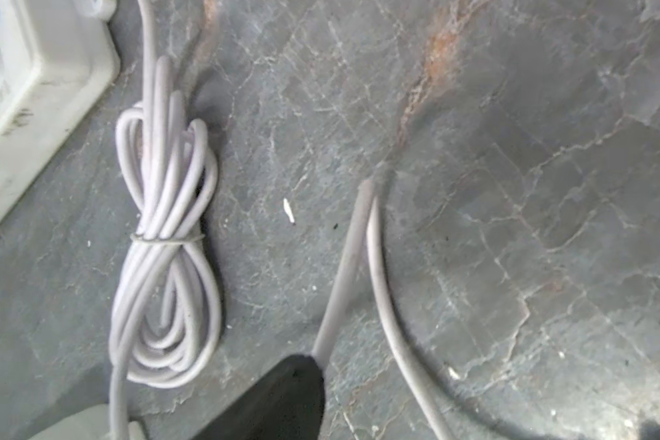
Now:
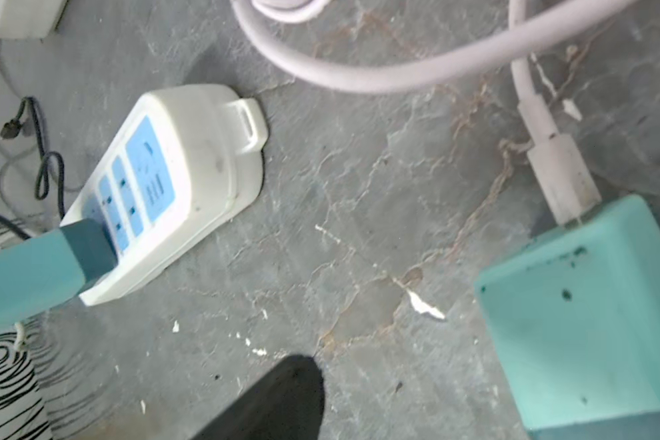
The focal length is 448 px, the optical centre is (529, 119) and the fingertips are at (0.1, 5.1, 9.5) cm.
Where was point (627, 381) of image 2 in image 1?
out of view
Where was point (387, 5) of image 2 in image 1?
[248, 367]
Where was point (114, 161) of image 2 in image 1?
out of view
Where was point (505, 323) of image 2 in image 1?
out of view
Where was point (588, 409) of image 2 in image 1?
out of view
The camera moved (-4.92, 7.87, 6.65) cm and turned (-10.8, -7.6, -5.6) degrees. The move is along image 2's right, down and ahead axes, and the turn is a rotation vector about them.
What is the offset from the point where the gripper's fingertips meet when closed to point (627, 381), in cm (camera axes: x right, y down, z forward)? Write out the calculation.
Same point in image 1: out of view, so can't triangulate
Depth ≈ 8.3 cm
Right of the camera ≈ 1.8 cm
Down from the camera ≈ 4.5 cm
From the fingertips = (right, down, depth) − fingertips = (1.8, 4.5, 8.3) − (0.1, 5.1, 9.5) = (1.7, -0.6, -1.2) cm
Between the fingers? maybe
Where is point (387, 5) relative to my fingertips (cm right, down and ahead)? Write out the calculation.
Same point in image 1: (248, 367)
Lens distortion: small, but non-square pixels can throw off triangulation
Depth ≈ 13.9 cm
Right of the camera ≈ -4.4 cm
Down from the camera ≈ -3.3 cm
From the fingertips = (right, down, depth) − fingertips = (-4.4, -3.3, 13.9) − (0.1, 5.1, 9.5) = (-4.5, -8.4, 4.4) cm
Between the fingers? no
